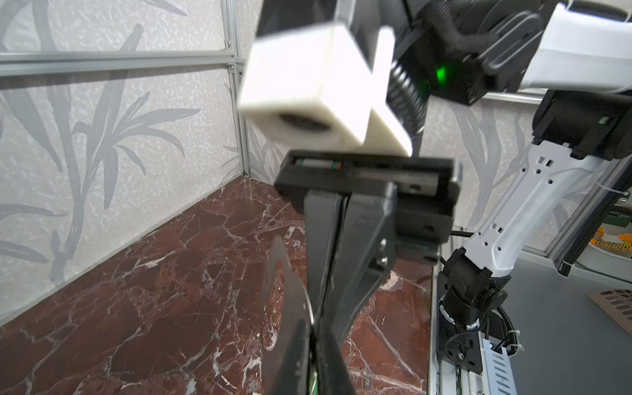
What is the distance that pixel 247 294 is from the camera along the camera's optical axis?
1.625ft

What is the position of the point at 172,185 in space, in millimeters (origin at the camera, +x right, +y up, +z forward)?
(-436, 34, 702)

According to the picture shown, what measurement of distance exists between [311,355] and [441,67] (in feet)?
0.618

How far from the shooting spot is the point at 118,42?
1.654 ft

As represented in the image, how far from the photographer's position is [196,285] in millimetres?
506

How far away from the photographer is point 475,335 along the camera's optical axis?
0.441 meters

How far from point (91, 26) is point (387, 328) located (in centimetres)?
80.8

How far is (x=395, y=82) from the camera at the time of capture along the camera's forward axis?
0.104 meters

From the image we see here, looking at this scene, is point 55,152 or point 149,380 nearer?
point 149,380

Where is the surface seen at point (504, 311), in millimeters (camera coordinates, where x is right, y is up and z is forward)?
(381, -217, 478)

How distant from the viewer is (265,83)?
0.063 meters

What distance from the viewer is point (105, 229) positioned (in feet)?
1.853

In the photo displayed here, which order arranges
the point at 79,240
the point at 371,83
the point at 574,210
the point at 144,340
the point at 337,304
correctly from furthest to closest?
the point at 574,210
the point at 79,240
the point at 144,340
the point at 337,304
the point at 371,83

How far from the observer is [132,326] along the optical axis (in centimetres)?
42.6

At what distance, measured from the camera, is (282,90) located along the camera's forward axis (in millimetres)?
61

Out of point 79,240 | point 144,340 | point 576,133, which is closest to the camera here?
point 576,133

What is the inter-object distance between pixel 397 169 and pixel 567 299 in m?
0.697

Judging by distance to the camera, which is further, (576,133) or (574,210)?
(574,210)

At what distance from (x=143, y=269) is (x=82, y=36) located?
458 millimetres

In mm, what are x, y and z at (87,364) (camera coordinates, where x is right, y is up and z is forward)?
(-371, -253, 374)

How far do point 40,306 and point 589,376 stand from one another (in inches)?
39.65

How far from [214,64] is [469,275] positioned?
0.843 metres

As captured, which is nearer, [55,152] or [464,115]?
[55,152]
